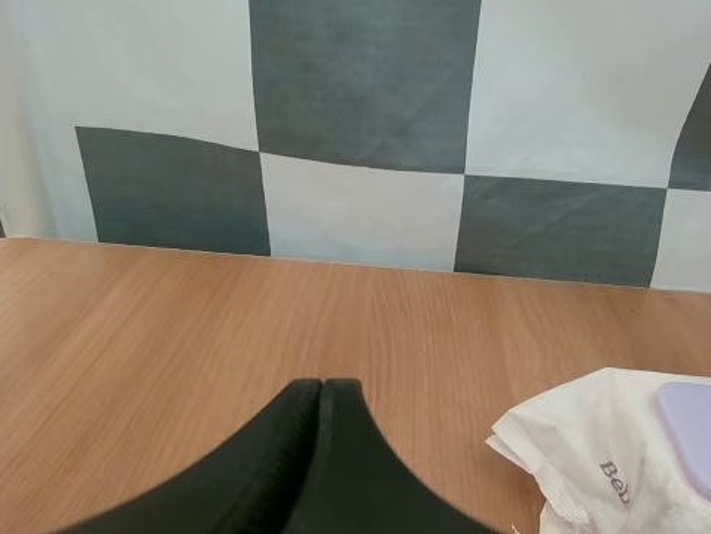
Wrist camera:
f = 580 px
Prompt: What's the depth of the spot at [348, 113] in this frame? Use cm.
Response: The spot at [348, 113] sits 41.8 centimeters from the camera.

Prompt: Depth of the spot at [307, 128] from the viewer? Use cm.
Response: Relative to the camera, the spot at [307, 128] sits at a depth of 42.8 centimeters.

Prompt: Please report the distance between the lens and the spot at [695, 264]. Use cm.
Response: The picture puts the spot at [695, 264] at a depth of 43.2 centimeters.

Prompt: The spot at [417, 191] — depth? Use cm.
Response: The scene depth at the spot at [417, 191] is 43.6 centimeters.

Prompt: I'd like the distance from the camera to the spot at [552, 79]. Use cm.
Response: As far as I can tell, the spot at [552, 79] is 39.3 centimeters from the camera.

